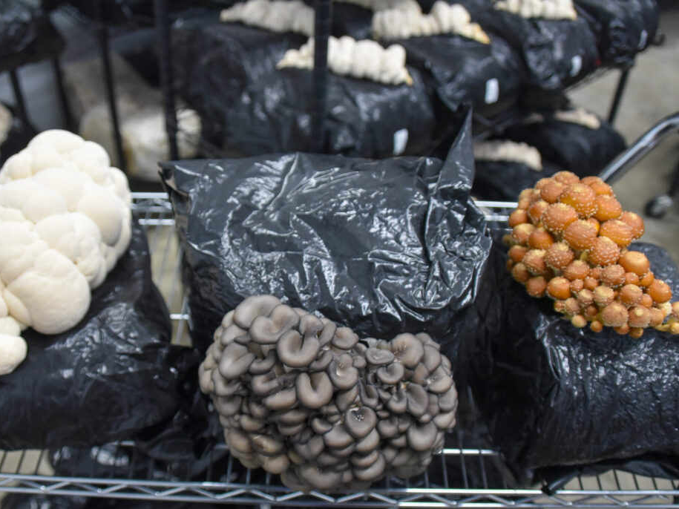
### Guess how far the metal wire shelf near column 234, row 482 is from the lens.
a) 1854 millimetres b) 940 millimetres
b)

### Is it more than 400 millimetres from the camera to the wrinkled black plastic bag near column 333, row 237?
a) Yes b) No
a)

### What's the depth to the surface at column 95, row 310?
a) 412 millimetres b) 847 millimetres c) 287 millimetres d) 591 millimetres
b)

### Find the depth of the surface at column 431, row 175.
a) 877 millimetres b) 583 millimetres c) 387 millimetres d) 257 millimetres
a)

### Let me know whether the orange chestnut mushroom cluster near column 593, row 260 is farther from the camera than 2000 millimetres.
a) No b) Yes
a)

### Guess how far the surface at column 248, row 173 is from the lens.
a) 186 millimetres b) 527 millimetres c) 313 millimetres d) 888 millimetres
d)

### Say how far the metal wire shelf near column 234, row 482 is from the orange chestnut mushroom cluster near column 593, row 260.
a) 1541 millimetres b) 793 millimetres c) 2993 millimetres d) 408 millimetres
d)

### Quick one: depth of the surface at column 236, row 207?
a) 2516 millimetres b) 1470 millimetres c) 858 millimetres
c)

